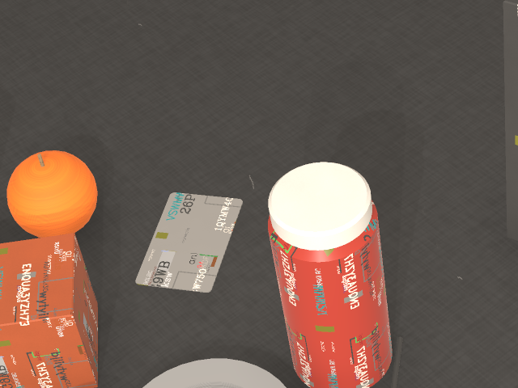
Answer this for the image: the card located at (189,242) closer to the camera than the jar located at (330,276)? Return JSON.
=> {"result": false}
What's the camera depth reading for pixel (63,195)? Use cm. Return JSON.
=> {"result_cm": 100.7}
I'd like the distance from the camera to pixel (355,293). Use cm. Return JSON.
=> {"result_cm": 85.0}
